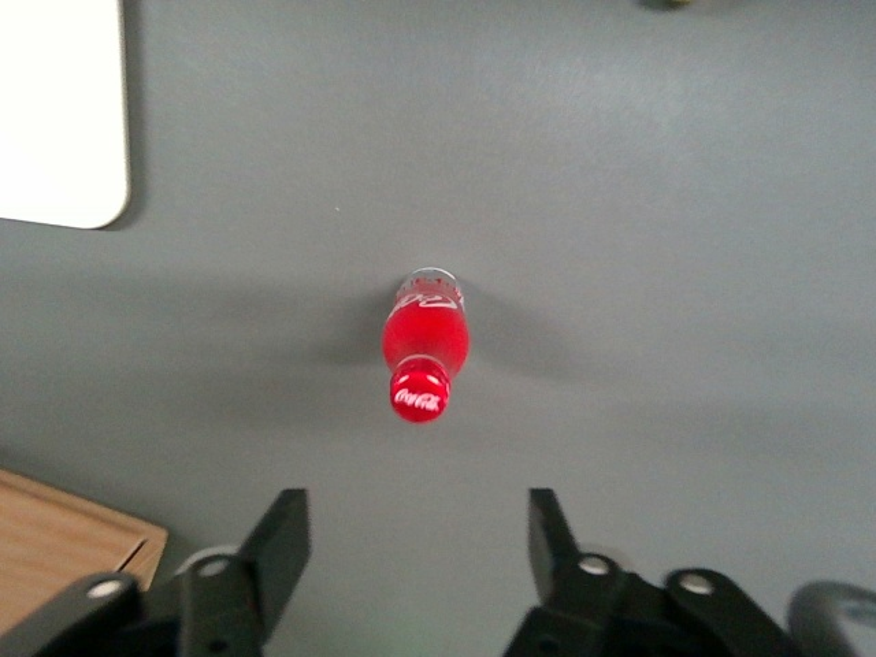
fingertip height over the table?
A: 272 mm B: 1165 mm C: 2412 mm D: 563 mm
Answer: A: 272 mm
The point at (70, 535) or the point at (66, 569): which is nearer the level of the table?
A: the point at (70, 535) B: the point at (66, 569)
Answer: A: the point at (70, 535)
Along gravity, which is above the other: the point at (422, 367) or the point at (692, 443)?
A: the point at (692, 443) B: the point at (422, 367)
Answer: B: the point at (422, 367)
